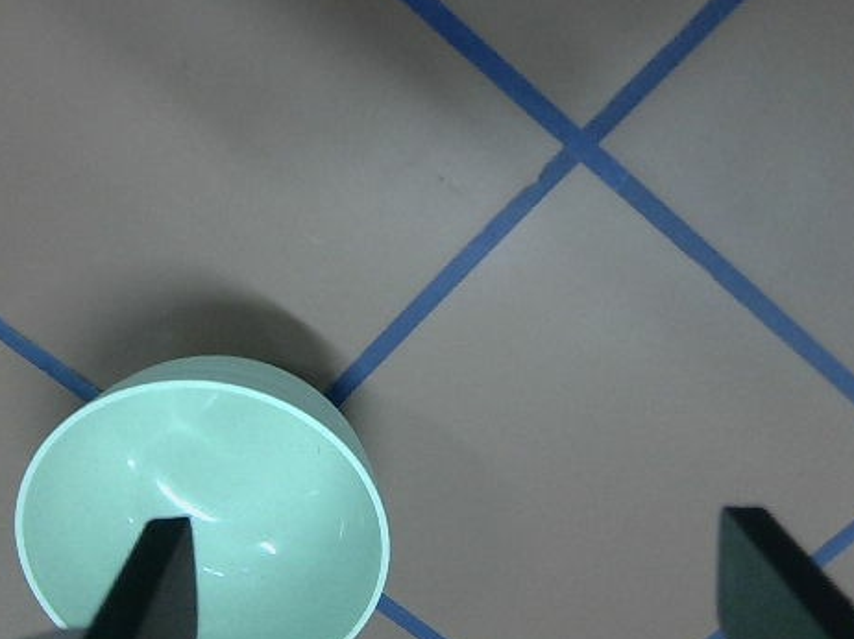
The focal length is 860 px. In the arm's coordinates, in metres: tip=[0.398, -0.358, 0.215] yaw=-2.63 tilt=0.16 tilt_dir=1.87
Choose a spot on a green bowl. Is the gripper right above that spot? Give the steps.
Green bowl: pixel (224, 442)
Where the gripper would land: (432, 224)
Error right in the picture ≈ -0.094 m
Error up in the picture ≈ -0.096 m
Picture right, in the arm's axes = (cos(yaw), sin(yaw)) = (cos(-2.63), sin(-2.63)) = (-0.872, -0.490)
Picture up, in the arm's axes = (-sin(yaw), cos(yaw)) = (0.490, -0.872)
Move = error right × picture right + error up × picture up = -0.094 × (-0.872, -0.490) + (-0.096) × (0.490, -0.872) = (0.035, 0.130) m
Goal = tip + move = (0.398, -0.358) + (0.035, 0.130) = (0.433, -0.228) m
Distance to move = √(0.035² + 0.130²) = 0.135 m
Lined up (within 0.02 m)? 0.135 ≥ 0.02, so no
